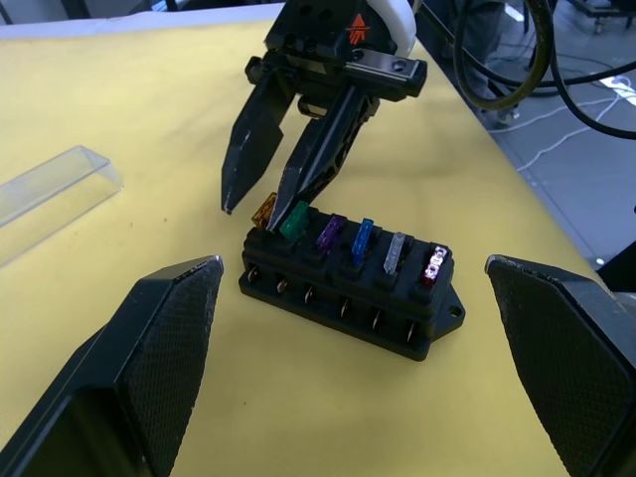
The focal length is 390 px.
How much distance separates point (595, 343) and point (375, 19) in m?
0.158

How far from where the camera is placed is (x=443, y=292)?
0.155 metres

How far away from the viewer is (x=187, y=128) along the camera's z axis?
0.988ft

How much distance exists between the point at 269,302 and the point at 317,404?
51 mm

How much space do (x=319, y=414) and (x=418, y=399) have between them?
0.039 metres

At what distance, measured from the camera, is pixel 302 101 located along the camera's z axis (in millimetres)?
196

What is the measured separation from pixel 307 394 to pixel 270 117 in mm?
126

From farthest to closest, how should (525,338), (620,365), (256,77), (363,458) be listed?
(256,77)
(363,458)
(525,338)
(620,365)

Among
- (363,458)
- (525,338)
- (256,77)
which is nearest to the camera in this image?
(525,338)

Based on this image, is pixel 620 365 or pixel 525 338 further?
pixel 525 338

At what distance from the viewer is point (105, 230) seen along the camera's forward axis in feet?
0.749

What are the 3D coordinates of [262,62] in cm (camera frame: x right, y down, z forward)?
(-2.5, -8.1, 18.5)

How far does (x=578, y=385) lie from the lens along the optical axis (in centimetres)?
6.7

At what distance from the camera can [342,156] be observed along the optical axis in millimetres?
174

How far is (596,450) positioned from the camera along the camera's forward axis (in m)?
0.063

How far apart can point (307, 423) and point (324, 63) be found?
144 millimetres

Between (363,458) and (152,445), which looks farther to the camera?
(363,458)

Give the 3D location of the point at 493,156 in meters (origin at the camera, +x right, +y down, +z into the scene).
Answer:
(0.117, -0.051, 0.258)

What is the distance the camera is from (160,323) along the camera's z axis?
0.222ft

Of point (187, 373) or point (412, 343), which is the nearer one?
point (187, 373)

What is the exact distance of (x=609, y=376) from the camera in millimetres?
60

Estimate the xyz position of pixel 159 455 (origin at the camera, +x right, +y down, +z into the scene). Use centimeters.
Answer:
(-2.7, 3.8, 6.6)
